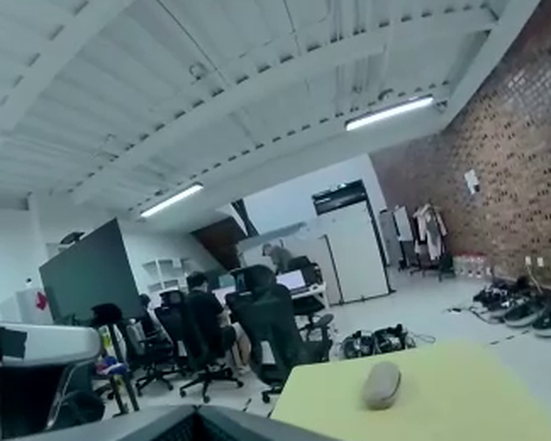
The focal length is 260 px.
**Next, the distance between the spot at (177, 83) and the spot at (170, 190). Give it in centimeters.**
228.8 centimeters or so.

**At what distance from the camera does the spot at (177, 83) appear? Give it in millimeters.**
Roughly 2165 millimeters.

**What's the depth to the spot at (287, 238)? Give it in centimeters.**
I'd say 534.5 centimeters.

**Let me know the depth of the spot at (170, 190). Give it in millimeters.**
Close to 4126 millimeters.

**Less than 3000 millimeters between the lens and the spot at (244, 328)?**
Yes

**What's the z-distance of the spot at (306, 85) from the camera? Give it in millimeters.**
Its depth is about 2916 millimeters.

